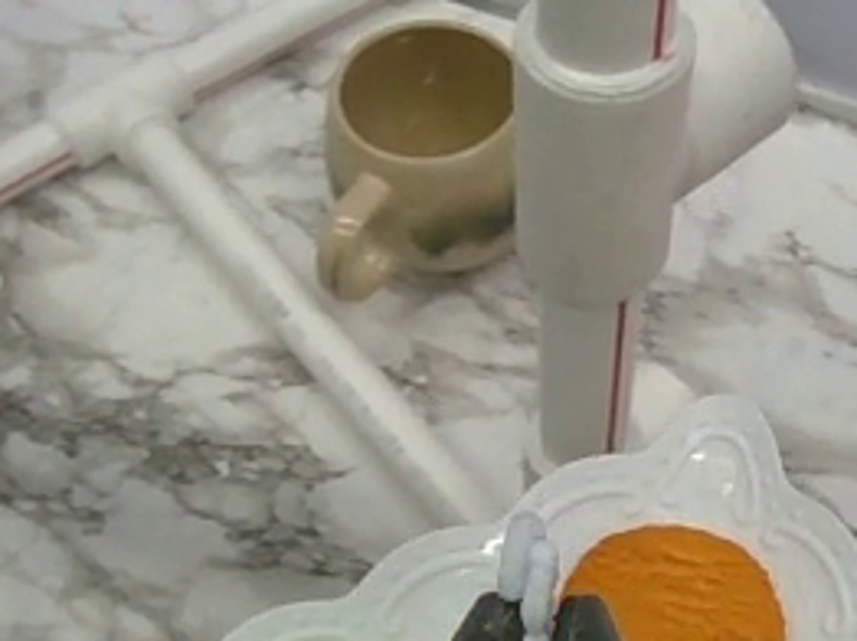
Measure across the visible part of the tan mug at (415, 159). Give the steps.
True size ≈ 11.2 cm
Endpoints: (415, 21), (415, 269)
Size in pixels = 269 - 21 = 248 px
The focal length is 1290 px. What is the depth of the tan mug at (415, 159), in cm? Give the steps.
Depth = focal length × true size / size in pixels = 1290 × 11.2 / 248 = 58.3 cm
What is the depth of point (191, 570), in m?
0.54
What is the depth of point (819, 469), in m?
0.56
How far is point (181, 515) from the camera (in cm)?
55.0
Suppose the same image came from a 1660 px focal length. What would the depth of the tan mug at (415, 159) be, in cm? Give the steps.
Depth = focal length × true size / size in pixels = 1660 × 11.2 / 248 = 75.0 cm
